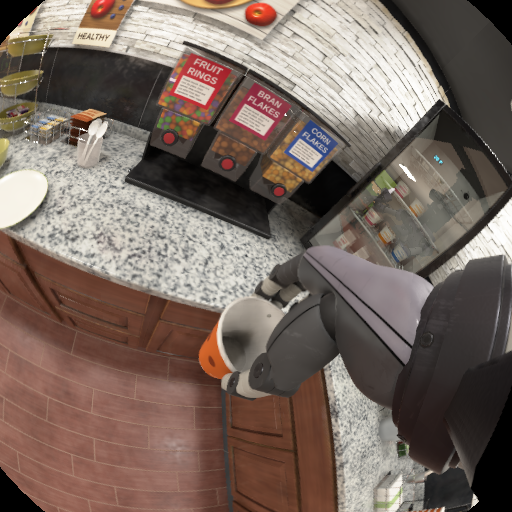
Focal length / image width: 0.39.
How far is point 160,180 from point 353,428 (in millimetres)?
986

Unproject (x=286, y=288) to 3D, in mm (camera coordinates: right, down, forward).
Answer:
(28, 30, 182)

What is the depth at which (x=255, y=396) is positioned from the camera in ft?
0.318

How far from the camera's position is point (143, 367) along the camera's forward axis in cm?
92.0

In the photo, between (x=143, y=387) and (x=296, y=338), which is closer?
(x=296, y=338)

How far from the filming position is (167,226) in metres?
0.493

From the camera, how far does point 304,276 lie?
106 millimetres

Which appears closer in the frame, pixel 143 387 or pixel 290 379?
pixel 290 379

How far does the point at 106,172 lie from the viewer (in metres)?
0.459

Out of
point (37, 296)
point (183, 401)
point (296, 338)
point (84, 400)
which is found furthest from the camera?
point (183, 401)

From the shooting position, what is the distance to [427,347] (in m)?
0.029

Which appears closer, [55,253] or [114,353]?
[55,253]

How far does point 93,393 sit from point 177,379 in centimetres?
53.6

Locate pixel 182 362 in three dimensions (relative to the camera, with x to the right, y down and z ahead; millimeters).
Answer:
(-464, 672, 1081)

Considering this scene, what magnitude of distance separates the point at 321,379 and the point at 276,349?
62.9 cm

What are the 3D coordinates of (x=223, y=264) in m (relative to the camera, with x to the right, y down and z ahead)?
(-0.087, 0.023, 0.530)

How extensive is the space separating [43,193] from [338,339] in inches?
24.83

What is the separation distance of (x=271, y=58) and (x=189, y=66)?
38.5cm

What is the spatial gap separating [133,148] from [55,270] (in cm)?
52.5

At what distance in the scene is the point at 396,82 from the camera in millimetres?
473

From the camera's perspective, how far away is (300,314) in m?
0.076

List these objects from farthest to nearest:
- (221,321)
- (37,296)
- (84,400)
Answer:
1. (84,400)
2. (37,296)
3. (221,321)

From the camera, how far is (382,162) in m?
0.537
